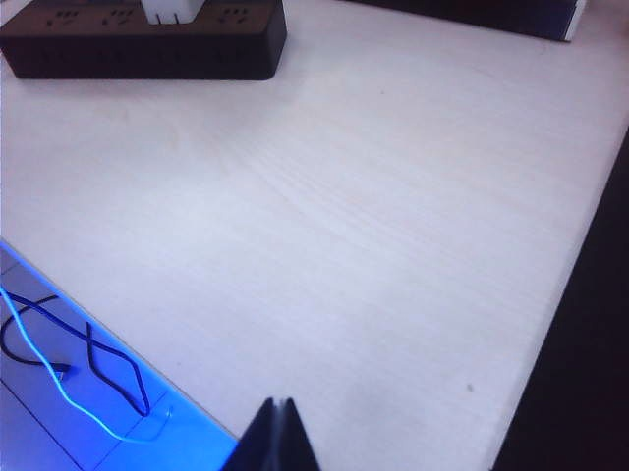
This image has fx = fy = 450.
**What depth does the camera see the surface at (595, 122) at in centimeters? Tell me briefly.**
Close to 26.0cm.

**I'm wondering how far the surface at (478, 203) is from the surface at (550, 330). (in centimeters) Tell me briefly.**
About 7.6cm, straight-line.

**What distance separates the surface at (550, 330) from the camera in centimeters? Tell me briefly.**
The depth is 17.2cm.

